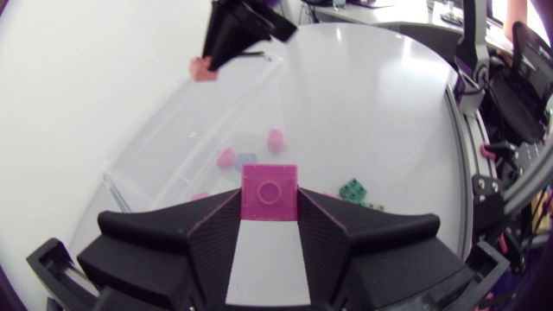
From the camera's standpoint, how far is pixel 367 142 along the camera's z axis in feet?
1.10

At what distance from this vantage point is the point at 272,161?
361 mm

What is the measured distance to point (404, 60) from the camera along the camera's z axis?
480 mm

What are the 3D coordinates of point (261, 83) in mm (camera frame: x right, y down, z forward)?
(-8, -69, 226)

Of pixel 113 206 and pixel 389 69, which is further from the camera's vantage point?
pixel 389 69

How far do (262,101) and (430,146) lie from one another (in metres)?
0.33

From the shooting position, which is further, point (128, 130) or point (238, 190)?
point (128, 130)

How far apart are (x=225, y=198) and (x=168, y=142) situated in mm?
495

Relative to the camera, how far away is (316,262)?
65 mm

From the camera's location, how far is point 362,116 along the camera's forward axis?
0.38 metres

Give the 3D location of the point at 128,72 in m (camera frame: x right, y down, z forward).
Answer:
(-0.466, -0.226, 0.502)

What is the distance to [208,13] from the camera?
723mm

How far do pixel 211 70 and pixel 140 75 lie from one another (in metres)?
0.54

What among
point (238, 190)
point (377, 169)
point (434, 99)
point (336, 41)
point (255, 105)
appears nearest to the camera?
point (238, 190)

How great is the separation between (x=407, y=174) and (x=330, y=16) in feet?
4.09

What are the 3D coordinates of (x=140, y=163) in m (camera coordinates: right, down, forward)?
(-0.366, 0.065, 0.472)

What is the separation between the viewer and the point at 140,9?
0.46 metres

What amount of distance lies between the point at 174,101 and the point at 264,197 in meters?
0.68

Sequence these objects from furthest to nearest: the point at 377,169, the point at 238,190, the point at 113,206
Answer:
the point at 113,206 > the point at 377,169 > the point at 238,190

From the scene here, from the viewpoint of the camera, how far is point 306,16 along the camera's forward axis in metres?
1.34

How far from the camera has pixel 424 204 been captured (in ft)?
0.74

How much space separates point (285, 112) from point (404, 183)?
0.964 feet

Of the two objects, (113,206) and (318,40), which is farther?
(318,40)
